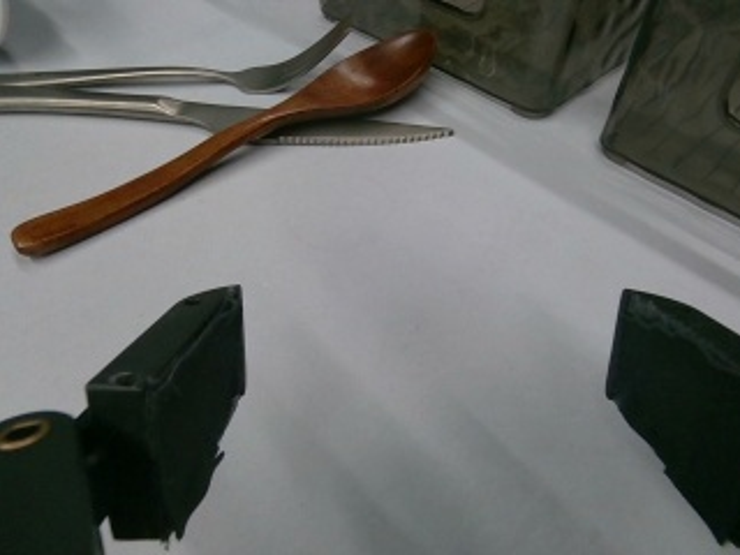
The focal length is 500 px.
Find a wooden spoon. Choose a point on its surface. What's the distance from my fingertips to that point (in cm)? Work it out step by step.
Where the fingertips would meet: at (416, 307), depth ~ 11.2 cm
Wooden spoon: at (371, 79), depth ~ 20.9 cm
Ahead = object depth - fingertip depth = 20.9 - 11.2 = 9.7 cm
Right of the fingertips ~ -1.1 cm
Down from the fingertips ~ -8.9 cm
Straight-line distance = sqrt(ahead**2 + right**2 + down**2) = sqrt(9.7**2 + (-1.1)**2 + (-8.9)**2) = 13.2 cm
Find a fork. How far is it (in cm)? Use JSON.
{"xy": [267, 77], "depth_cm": 23.5}
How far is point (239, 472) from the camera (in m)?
0.123
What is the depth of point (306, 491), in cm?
12.0
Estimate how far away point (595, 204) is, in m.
0.177
